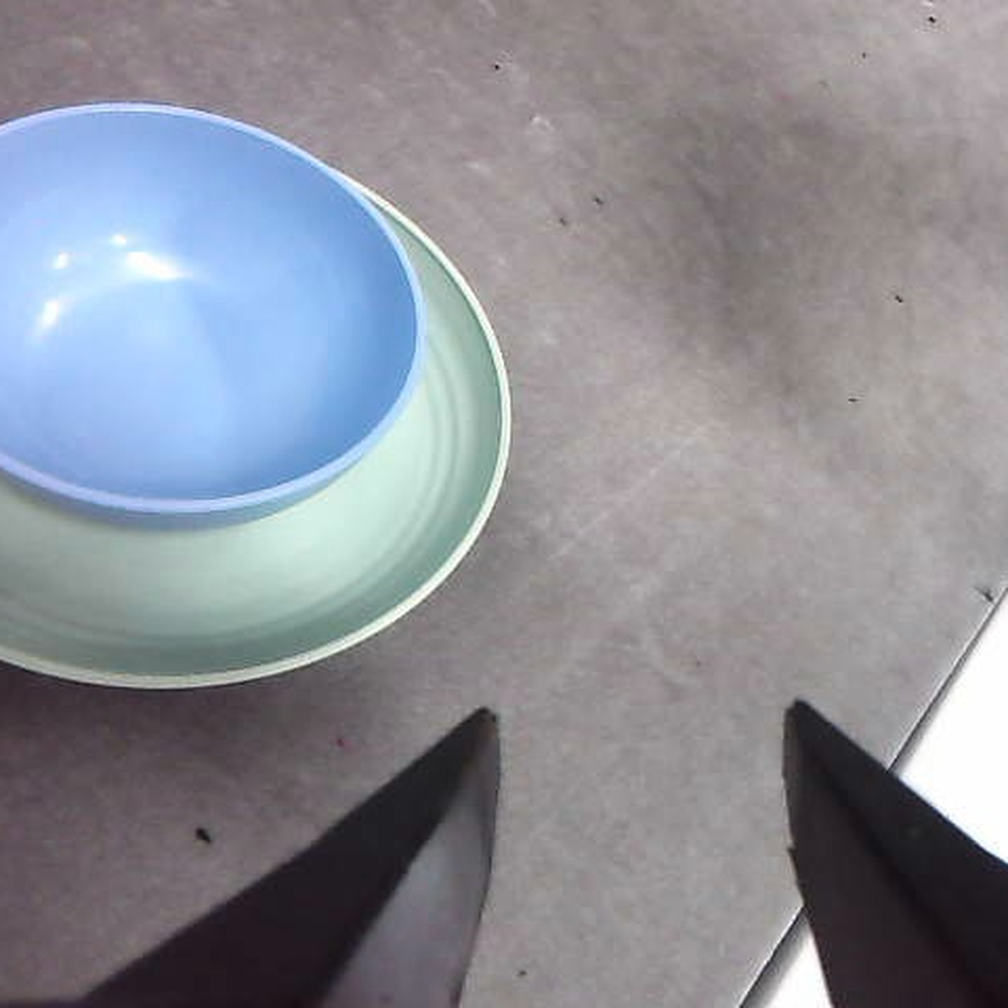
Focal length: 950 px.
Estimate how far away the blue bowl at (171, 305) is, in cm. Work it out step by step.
Physical size ≈ 11.9 cm
Edge pixels: (191, 110), (191, 523)
Size in the image = 523 - 110 = 413 px
Distance from the camera = focal length × physical size / size in the image = 950 × 11.9 / 413 = 27.4 cm
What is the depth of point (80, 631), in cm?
24.6
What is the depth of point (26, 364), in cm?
26.7
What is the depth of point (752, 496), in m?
0.397
